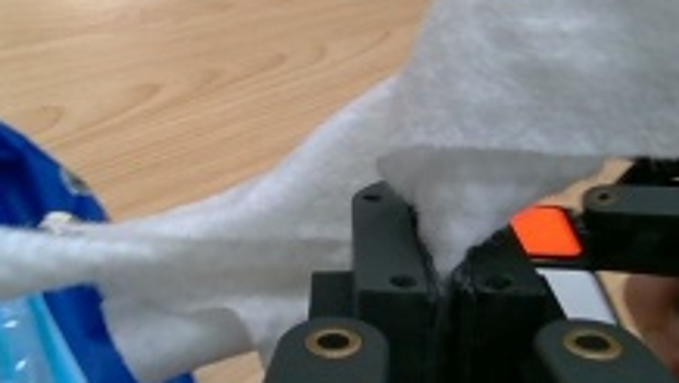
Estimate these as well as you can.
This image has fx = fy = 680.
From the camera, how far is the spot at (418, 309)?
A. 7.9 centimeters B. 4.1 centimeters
A
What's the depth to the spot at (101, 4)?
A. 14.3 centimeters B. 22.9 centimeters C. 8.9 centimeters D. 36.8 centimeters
D
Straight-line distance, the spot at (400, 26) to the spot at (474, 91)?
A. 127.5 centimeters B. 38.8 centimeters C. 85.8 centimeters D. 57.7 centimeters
B
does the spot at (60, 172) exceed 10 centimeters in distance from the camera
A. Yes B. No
A
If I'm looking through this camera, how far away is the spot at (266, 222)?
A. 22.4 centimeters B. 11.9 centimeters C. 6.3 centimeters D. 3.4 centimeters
B
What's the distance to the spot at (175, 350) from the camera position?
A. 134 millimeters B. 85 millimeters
A
